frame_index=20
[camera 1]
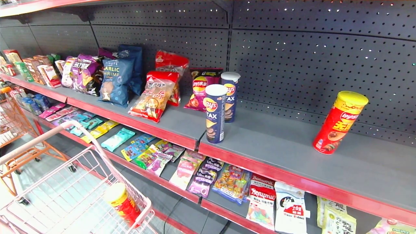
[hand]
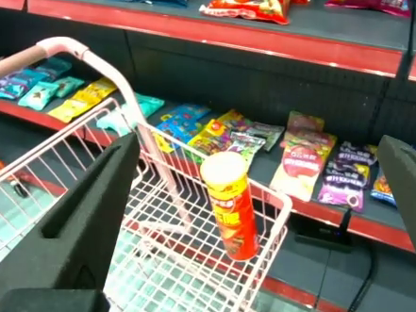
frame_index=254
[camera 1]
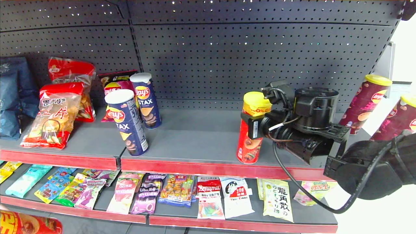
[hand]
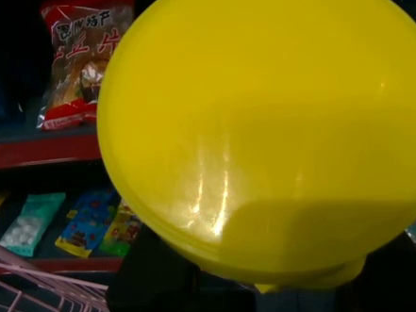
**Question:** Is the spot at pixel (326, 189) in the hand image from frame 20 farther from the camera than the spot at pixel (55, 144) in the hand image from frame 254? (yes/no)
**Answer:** Yes

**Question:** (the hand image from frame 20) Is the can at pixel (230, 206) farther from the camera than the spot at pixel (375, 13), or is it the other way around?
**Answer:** spot at pixel (375, 13)

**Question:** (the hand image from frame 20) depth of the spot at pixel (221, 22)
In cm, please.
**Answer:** 58.4

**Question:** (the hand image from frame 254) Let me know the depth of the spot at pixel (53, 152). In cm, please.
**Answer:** 53.3

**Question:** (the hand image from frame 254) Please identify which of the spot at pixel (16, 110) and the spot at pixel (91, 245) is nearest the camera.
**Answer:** spot at pixel (16, 110)

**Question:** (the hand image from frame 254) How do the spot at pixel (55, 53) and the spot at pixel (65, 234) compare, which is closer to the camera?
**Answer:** spot at pixel (55, 53)

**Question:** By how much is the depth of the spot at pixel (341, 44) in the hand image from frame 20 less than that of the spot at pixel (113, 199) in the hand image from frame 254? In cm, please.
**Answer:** 45.0

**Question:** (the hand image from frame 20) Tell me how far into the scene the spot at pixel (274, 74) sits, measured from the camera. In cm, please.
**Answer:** 90.1

